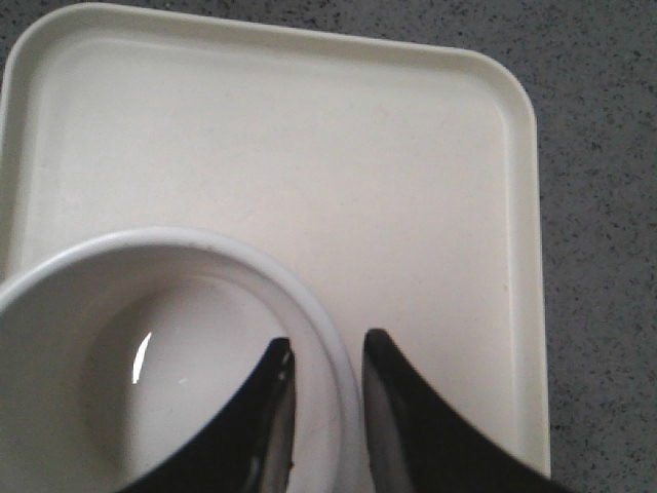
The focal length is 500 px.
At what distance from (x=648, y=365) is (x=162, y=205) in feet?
0.759

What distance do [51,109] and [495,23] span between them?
205 millimetres

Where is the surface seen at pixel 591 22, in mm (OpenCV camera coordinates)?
(137, -109, 262)

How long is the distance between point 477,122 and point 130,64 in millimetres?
155

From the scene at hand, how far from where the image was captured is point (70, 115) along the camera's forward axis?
0.204 m

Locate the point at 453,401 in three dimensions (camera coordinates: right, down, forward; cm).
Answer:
(5.4, 7.1, 21.6)

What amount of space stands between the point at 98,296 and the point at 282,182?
8.7cm

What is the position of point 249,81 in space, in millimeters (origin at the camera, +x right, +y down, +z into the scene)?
(-33, -66, 220)

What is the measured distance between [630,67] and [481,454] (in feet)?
0.868

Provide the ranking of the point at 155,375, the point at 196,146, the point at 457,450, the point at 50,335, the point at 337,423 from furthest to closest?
the point at 196,146
the point at 155,375
the point at 50,335
the point at 337,423
the point at 457,450

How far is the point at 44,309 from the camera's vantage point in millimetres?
139

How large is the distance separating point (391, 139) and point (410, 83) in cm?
2.9

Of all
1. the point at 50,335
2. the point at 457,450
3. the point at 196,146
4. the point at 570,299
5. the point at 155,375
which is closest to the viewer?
the point at 457,450

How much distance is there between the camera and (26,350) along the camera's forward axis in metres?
0.142

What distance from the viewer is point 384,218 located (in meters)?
0.222

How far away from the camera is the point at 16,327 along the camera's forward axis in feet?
0.433

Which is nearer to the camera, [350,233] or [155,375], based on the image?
[155,375]

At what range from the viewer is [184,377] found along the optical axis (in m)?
0.193

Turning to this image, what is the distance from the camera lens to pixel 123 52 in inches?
8.30

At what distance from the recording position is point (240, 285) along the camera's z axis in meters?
0.190

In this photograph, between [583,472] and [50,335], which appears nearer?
[50,335]

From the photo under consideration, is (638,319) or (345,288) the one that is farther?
(638,319)

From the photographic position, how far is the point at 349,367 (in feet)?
0.416
